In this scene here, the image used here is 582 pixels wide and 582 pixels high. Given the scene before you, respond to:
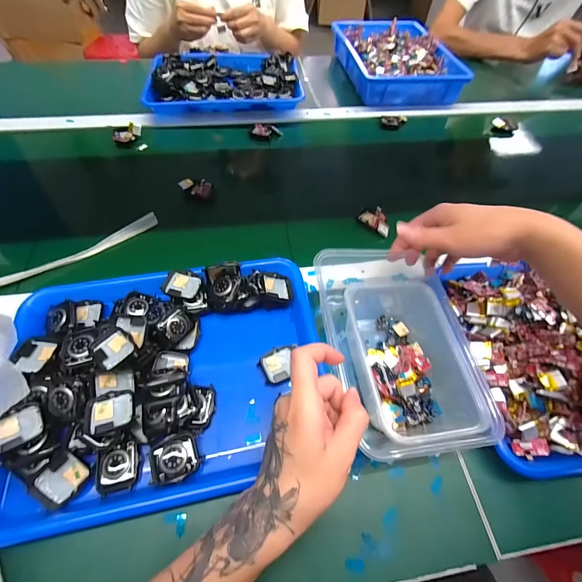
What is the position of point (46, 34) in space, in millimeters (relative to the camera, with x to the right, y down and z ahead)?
(-1057, -1109, 1338)

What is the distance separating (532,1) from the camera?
84.3 centimetres

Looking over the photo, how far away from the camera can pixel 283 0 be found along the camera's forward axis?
2.657 feet

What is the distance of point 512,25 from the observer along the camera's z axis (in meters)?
0.892

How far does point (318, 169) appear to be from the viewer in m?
1.135

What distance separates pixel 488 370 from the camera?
350 mm

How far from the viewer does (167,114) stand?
2.045 feet

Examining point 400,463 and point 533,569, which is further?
point 533,569

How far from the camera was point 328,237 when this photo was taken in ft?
1.864

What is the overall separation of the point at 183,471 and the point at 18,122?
70.8 cm

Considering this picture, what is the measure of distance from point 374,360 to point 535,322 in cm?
19.0

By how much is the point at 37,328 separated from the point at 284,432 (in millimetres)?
322

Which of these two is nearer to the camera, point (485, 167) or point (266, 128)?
point (266, 128)

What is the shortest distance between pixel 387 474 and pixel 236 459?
152 mm

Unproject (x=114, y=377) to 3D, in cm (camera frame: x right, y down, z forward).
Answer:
(-18.2, 8.9, 31.8)

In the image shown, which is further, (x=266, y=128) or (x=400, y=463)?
(x=266, y=128)

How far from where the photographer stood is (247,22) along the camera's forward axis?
0.709 m

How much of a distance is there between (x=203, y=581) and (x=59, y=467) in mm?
177

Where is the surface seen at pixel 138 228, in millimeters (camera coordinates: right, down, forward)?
(-228, -94, 462)

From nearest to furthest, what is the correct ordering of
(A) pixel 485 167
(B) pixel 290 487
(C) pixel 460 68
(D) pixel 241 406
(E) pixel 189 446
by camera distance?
(B) pixel 290 487 → (E) pixel 189 446 → (D) pixel 241 406 → (C) pixel 460 68 → (A) pixel 485 167

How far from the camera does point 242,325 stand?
38.6 centimetres

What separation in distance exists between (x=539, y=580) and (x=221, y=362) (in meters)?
1.011

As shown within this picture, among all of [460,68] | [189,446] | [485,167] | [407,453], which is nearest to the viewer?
[407,453]
